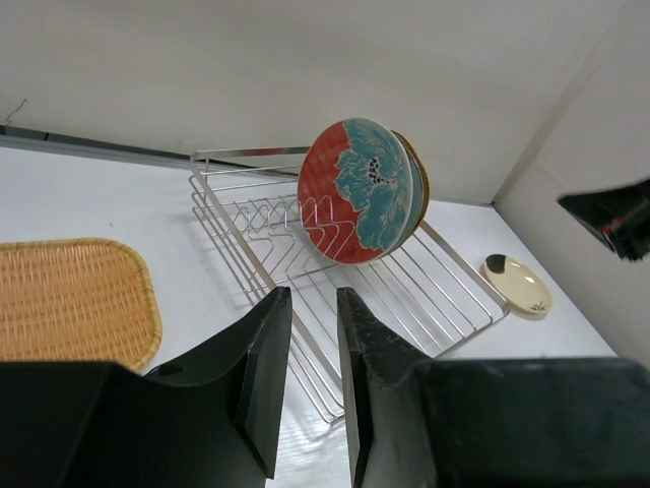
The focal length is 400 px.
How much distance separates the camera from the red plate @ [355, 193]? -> Somewhere near 59.1 cm.
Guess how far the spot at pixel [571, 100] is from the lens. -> About 90.6 cm.
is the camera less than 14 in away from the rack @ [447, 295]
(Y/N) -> N
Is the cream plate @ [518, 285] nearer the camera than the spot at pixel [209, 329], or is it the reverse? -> The spot at pixel [209, 329] is closer.
